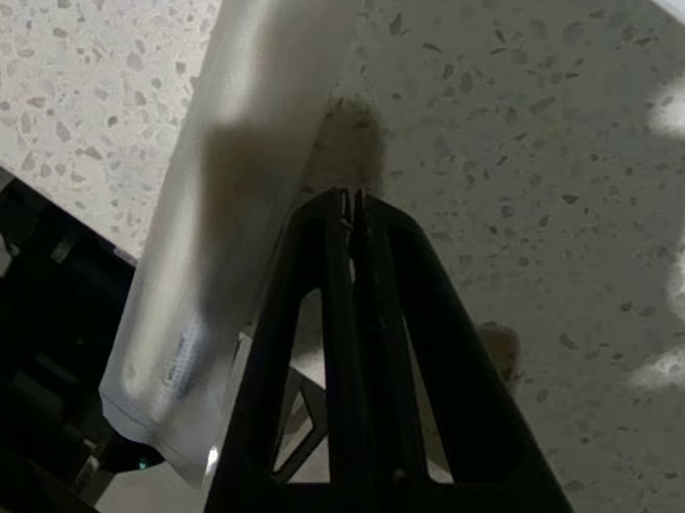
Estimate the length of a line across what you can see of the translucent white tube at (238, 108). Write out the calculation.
Actual span: about 3.2 cm
Endpoints: (194, 94), (315, 132)
Span in the image = sqrt((315 - 194)^2 + (132 - 94)^2) = 127 px
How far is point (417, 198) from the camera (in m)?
0.22
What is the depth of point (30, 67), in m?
0.22
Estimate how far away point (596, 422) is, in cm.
22.9
